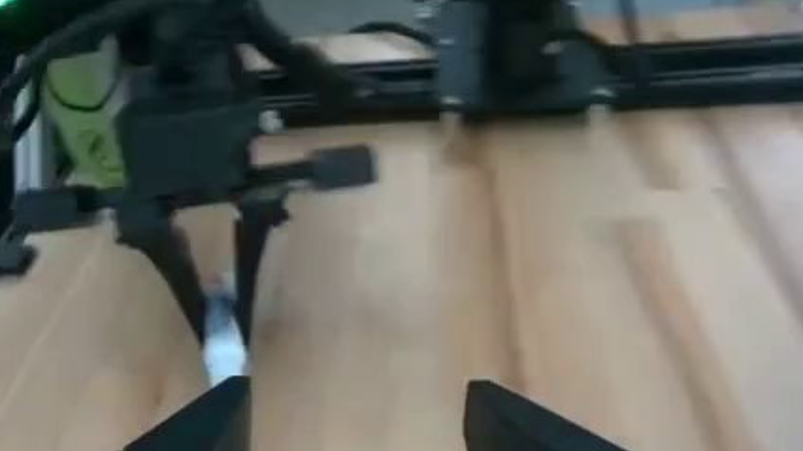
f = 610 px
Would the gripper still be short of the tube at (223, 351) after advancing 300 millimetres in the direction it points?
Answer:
no
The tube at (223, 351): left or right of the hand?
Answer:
left
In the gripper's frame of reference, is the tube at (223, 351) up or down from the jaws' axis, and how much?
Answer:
down by 82 millimetres
